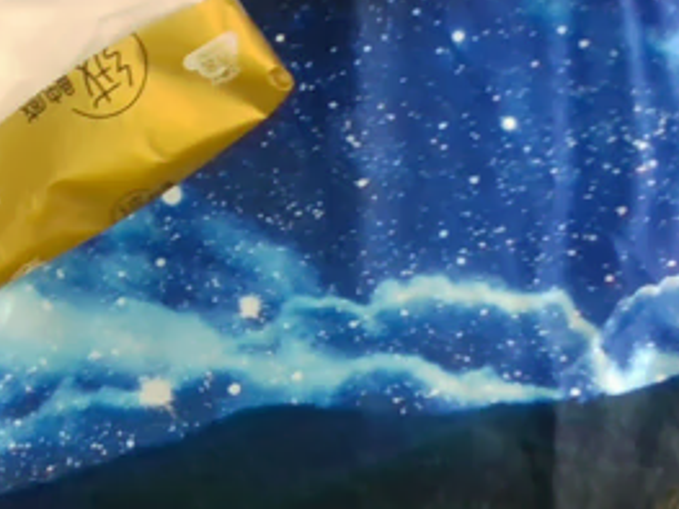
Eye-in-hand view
**I need the actual distance from pixel column 496, row 355 to pixel column 336, row 107, not the on-screen one. Reply in plain English.**
The estimated distance from pixel column 336, row 107 to pixel column 496, row 355 is 11.2 centimetres.

**Distance from pixel column 569, row 244 to pixel column 675, row 205? Reply in plain English.**
The segment joining pixel column 675, row 205 and pixel column 569, row 244 has a length of 4.3 centimetres.

**From the camera's point of view, is pixel column 19, row 89 or pixel column 496, row 355 farther away? Reply in plain English.**
Ranking pixel column 496, row 355 and pixel column 19, row 89 by depth, the farther comes out as pixel column 496, row 355.

**Compute the depth of pixel column 675, row 205 in camera coordinates. Reply in plain English.**
The distance from the camera to pixel column 675, row 205 is 46.9 centimetres.

**What's the distance to pixel column 89, row 32 from the camera position? Reply in plain English.**
The estimated depth of pixel column 89, row 32 from the camera is 37.1 centimetres.

